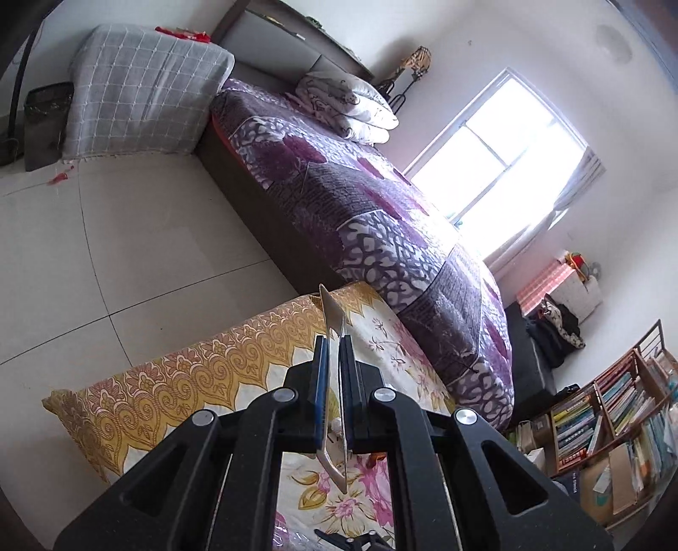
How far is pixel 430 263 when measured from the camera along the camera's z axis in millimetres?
810

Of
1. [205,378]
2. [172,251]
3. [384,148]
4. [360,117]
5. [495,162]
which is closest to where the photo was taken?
[205,378]

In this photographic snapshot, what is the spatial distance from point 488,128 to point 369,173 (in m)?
1.873

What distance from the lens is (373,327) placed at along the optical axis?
58.0cm

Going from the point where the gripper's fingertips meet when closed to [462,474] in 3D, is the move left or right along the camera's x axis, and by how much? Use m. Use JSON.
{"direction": "right", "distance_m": 0.035}

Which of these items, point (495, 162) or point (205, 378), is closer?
point (205, 378)

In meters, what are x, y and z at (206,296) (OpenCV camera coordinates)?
(-0.354, 0.043, 0.664)

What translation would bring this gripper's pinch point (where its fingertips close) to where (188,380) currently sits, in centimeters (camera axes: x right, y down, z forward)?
(-18.5, 9.3, 14.7)

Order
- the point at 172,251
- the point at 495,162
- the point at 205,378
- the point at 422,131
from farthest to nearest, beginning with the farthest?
the point at 422,131 → the point at 495,162 → the point at 172,251 → the point at 205,378

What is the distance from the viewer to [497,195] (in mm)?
2151

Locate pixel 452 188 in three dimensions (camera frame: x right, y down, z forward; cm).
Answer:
(123.3, -95.8, 240.0)

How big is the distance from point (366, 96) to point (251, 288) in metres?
1.385

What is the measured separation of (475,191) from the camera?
7.437 feet

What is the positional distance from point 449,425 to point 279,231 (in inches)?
32.82

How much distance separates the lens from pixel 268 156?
0.784m

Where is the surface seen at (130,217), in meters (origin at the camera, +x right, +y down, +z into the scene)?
(-0.640, -0.200, 0.621)

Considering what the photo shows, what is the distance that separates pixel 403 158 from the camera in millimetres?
2468

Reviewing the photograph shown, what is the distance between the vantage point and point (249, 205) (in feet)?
2.942

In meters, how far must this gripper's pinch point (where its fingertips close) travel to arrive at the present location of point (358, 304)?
0.479

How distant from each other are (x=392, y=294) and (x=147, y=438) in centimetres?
63.4

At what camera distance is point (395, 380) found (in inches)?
19.80

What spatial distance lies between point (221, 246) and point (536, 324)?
6.890 feet

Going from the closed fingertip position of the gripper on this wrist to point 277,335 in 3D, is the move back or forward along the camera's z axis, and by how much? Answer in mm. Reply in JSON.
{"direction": "forward", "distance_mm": 285}

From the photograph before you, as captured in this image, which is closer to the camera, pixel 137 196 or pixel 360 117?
pixel 137 196

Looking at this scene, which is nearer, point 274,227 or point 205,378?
point 205,378

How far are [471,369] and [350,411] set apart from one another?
28.25 inches

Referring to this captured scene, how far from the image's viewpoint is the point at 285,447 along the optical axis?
0.066 meters
